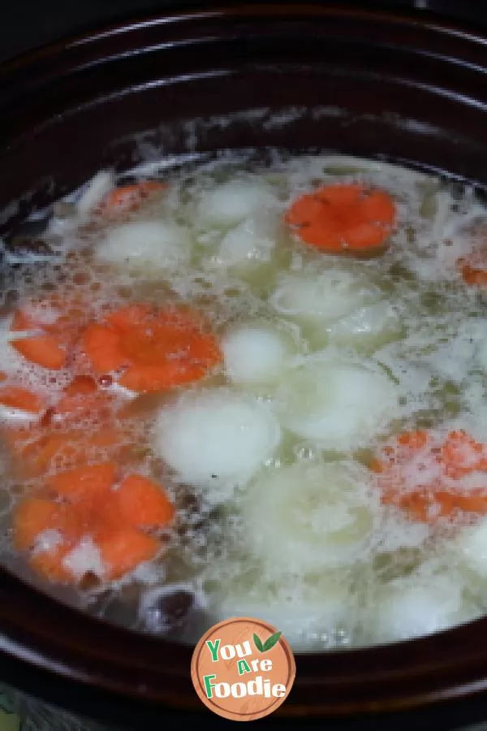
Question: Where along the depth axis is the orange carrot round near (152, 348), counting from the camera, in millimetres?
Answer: It's 324 millimetres away.

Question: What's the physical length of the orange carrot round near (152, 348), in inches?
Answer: Estimated 1.5 inches.

